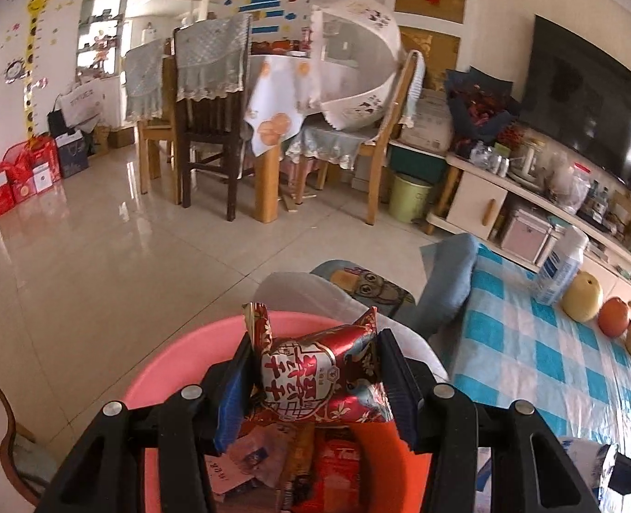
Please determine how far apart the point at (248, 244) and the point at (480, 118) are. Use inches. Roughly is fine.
48 in
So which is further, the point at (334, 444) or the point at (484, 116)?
the point at (484, 116)
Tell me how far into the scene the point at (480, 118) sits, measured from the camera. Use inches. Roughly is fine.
41 in
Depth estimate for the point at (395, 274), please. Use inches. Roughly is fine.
45 in
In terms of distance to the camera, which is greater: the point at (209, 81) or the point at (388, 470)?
the point at (209, 81)
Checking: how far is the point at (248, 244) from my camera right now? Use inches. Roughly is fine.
47 in
